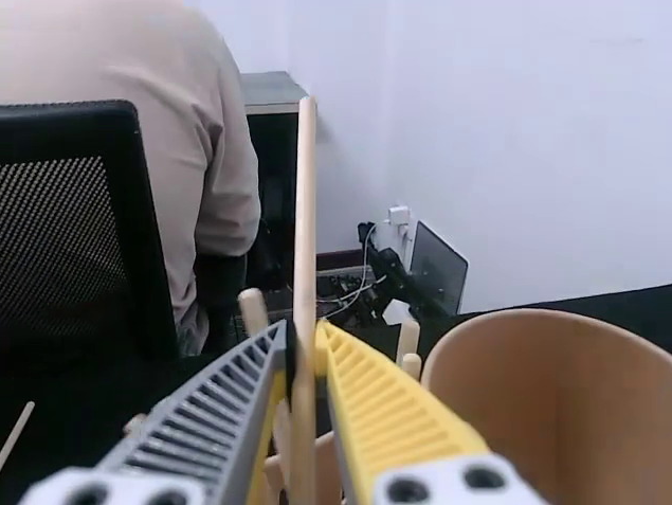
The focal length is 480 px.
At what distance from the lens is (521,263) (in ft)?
3.975

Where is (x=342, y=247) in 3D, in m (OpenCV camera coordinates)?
(0.028, -0.024, 2.142)

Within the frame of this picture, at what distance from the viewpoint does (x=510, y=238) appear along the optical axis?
1238 millimetres

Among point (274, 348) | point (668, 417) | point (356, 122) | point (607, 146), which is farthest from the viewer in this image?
point (356, 122)

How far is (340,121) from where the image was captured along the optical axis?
6.144 ft

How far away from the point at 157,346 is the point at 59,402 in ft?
0.488

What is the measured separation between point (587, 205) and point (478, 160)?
0.378 m

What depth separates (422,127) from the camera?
5.170 ft

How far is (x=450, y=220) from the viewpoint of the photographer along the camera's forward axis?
59.14 inches

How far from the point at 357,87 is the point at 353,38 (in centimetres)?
16.8

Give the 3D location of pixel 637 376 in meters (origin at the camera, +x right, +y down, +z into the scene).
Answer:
(0.096, 0.039, 0.157)

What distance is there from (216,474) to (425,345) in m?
0.394

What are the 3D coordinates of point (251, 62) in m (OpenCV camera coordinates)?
(-0.319, -0.713, 1.801)

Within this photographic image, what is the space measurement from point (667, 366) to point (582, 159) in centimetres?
95.4

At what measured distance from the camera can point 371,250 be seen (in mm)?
2109

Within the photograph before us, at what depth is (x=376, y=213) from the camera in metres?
2.040

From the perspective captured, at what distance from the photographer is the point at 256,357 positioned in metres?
0.112

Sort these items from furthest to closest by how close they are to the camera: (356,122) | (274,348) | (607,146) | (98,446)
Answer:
(356,122)
(607,146)
(98,446)
(274,348)

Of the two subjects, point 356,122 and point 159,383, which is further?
point 356,122

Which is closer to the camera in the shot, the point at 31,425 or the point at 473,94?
the point at 31,425

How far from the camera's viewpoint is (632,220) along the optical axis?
2.946 feet

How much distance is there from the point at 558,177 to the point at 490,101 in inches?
11.61

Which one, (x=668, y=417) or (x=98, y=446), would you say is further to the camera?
(x=98, y=446)
